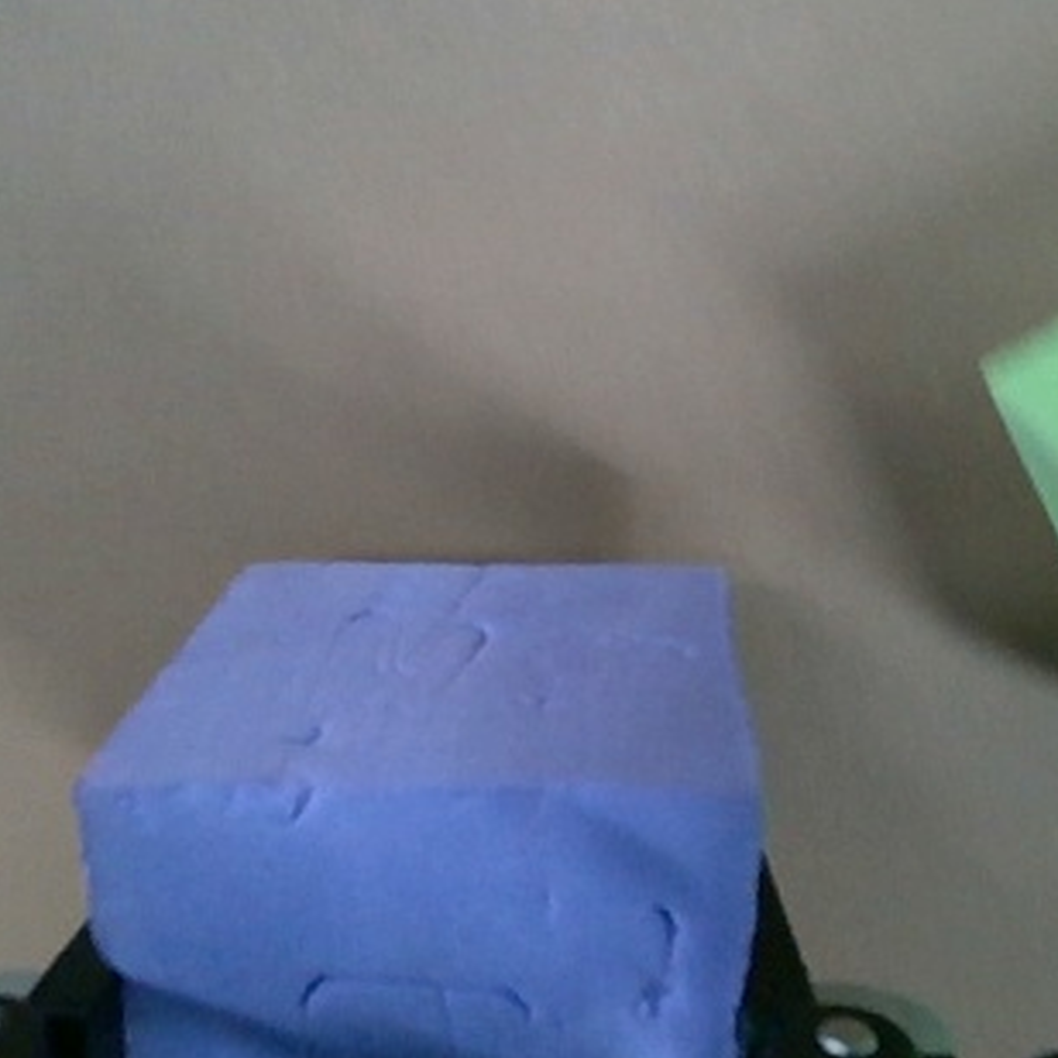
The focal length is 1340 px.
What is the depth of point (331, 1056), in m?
0.123
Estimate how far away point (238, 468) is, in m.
0.197
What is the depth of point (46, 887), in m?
0.220
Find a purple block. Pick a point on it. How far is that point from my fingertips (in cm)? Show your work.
Where the fingertips would meet: pixel (452, 947), depth ~ 16.4 cm
Purple block: pixel (424, 826), depth ~ 11.6 cm
Forward = object depth - fingertip depth = 11.6 - 16.4 = -4.8 cm
Right of the fingertips ~ 0.1 cm
Down from the fingertips ~ -2.9 cm
Distance = sqrt(forward**2 + right**2 + down**2) = sqrt((-4.8)**2 + 0.1**2 + (-2.9)**2) = 5.6 cm
